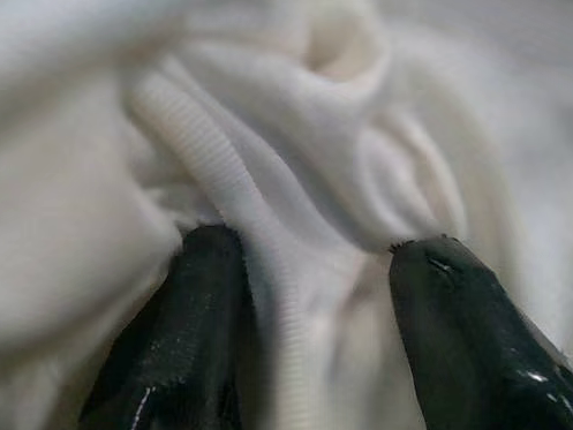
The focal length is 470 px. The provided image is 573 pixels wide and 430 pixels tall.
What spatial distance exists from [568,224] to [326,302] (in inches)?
2.13

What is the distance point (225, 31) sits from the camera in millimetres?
83

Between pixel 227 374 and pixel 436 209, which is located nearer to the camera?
pixel 227 374

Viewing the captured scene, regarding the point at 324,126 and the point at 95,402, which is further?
the point at 324,126

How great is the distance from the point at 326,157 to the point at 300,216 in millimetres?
13

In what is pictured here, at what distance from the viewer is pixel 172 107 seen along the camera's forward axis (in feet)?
0.265

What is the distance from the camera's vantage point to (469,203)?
0.337ft

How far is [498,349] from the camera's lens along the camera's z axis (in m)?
0.063

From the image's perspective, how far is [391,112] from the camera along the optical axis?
0.333ft

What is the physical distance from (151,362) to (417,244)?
5.4 centimetres

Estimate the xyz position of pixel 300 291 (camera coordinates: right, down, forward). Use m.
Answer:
(0.003, 0.015, 0.092)

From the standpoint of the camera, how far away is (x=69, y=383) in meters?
0.073

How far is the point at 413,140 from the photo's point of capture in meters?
0.103

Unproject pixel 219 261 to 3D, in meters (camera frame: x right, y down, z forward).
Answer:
(-0.011, 0.008, 0.078)

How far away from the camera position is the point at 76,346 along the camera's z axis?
7.2 centimetres

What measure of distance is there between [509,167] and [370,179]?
34 mm

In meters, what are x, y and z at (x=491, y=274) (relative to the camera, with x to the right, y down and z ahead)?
(0.034, 0.010, 0.079)

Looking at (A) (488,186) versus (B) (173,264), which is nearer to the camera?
(B) (173,264)

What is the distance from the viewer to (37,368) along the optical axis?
71 millimetres

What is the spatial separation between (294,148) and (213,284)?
0.107 feet
